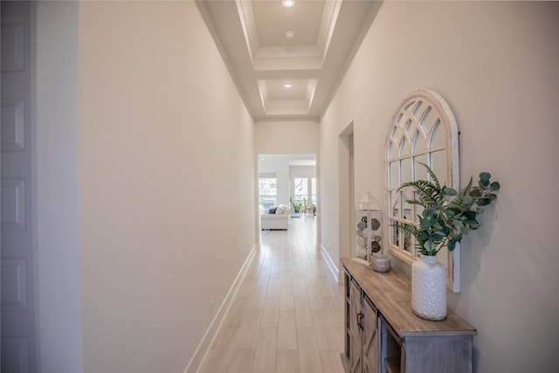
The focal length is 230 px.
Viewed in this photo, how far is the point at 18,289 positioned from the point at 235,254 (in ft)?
8.22

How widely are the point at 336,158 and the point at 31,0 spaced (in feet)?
11.1

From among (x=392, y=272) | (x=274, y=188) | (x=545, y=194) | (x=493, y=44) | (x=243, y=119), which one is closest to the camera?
(x=545, y=194)

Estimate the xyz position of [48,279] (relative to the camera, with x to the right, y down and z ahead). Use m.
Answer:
(-0.83, 0.34, 0.83)

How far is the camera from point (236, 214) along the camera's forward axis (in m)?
3.37

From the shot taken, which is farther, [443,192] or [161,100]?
[161,100]

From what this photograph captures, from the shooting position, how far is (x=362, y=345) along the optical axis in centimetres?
142

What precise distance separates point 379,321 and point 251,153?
4147 millimetres

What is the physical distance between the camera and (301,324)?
2.49 metres

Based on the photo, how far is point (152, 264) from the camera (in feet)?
4.21

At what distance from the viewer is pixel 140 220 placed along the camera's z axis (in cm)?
117

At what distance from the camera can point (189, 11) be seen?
1765mm

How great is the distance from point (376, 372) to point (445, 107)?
138cm

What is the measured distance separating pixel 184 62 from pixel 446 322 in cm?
218

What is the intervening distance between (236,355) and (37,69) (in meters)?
2.31

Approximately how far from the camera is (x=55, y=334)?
84cm

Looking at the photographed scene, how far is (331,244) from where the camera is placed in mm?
4055

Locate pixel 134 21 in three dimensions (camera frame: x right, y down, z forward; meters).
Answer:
(-0.70, -0.80, 1.12)

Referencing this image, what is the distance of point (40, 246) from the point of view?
835 millimetres

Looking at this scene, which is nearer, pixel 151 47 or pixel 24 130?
pixel 24 130

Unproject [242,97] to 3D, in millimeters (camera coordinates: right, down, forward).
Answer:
(-634, -1522, 3961)

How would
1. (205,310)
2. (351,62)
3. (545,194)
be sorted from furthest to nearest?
(351,62) → (205,310) → (545,194)

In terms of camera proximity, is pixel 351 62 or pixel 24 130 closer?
pixel 24 130
